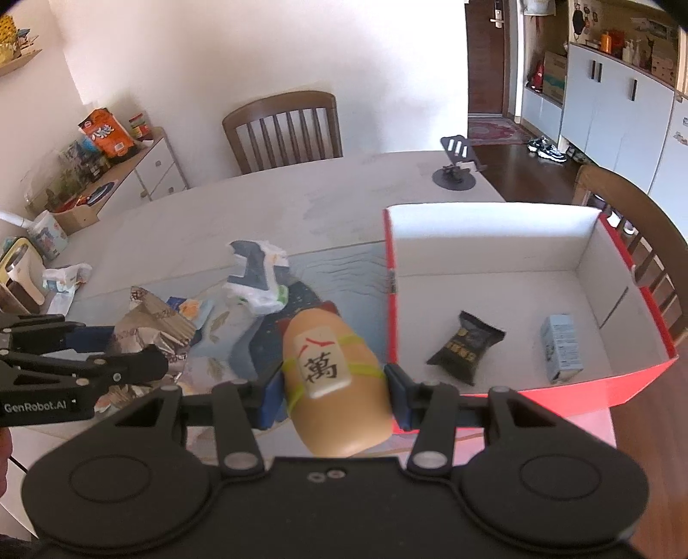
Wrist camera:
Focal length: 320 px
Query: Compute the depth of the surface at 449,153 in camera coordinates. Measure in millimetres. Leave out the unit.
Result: 489
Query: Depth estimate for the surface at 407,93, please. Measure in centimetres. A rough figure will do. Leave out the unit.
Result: 108
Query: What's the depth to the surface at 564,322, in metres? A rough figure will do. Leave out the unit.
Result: 0.29
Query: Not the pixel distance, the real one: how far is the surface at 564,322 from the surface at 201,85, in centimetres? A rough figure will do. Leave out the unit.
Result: 136
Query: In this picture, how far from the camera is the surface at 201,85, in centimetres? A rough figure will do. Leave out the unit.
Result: 99
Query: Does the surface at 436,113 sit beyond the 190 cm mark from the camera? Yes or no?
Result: No.
